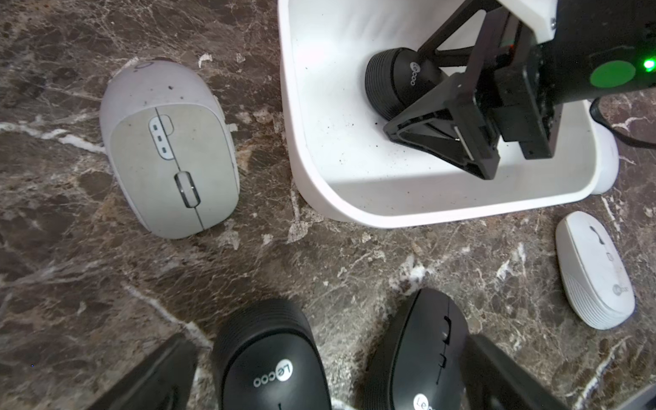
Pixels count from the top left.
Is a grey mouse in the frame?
Yes.
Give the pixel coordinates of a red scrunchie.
No red scrunchie in this image.
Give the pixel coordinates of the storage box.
287,64
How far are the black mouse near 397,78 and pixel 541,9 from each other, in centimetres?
9.0
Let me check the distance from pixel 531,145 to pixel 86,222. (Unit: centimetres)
24.6
